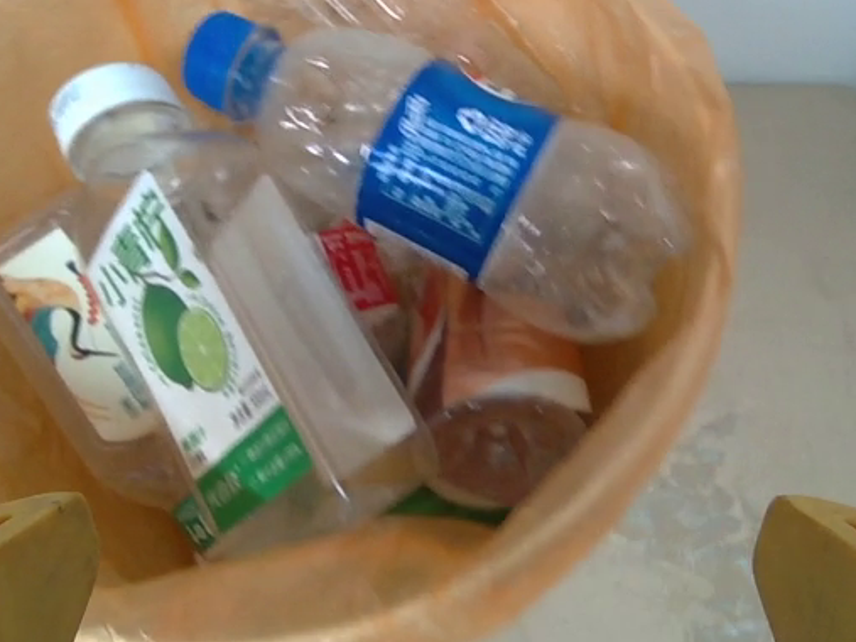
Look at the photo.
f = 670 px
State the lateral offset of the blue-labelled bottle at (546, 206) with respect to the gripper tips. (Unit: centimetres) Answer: right by 3.1 centimetres
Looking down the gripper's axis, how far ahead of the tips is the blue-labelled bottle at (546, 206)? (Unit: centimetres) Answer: 9.8 centimetres
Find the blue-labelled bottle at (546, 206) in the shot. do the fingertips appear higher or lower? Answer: lower
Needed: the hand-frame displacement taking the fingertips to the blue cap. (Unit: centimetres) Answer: left by 6.3 centimetres, up by 5.1 centimetres, forward by 14.6 centimetres
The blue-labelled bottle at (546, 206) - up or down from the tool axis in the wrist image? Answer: up
